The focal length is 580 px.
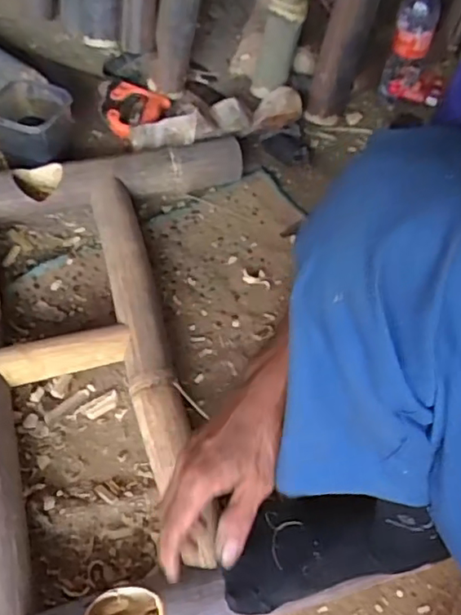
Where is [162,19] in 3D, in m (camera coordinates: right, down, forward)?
(-0.115, -0.487, 1.000)

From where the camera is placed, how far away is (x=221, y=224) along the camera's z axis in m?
0.948

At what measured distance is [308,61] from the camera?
1105mm

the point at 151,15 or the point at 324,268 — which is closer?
the point at 324,268

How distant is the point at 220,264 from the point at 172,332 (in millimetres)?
141

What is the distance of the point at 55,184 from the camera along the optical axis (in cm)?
93.3

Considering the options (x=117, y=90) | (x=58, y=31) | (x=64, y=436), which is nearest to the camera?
(x=64, y=436)

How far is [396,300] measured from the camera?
0.923 ft

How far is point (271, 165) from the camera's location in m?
1.030

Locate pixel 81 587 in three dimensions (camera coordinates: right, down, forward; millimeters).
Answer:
(-163, 305, 619)

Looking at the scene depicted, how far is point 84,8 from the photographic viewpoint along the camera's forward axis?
1.155m

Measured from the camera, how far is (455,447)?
1.172ft

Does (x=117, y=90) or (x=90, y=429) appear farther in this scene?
(x=117, y=90)

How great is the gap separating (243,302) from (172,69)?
0.474 metres

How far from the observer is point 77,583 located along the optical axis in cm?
62.0

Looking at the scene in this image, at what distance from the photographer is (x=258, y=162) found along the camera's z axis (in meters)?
1.027

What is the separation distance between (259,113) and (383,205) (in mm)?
832

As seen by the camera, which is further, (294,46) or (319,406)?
(294,46)

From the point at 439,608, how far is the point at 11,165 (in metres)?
0.861

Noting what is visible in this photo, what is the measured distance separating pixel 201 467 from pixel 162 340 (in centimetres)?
32.6

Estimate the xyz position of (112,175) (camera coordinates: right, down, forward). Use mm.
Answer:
(-182, -203, 897)

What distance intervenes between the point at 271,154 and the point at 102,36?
445mm

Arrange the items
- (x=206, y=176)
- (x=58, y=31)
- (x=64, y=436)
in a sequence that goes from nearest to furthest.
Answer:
(x=64, y=436) → (x=206, y=176) → (x=58, y=31)
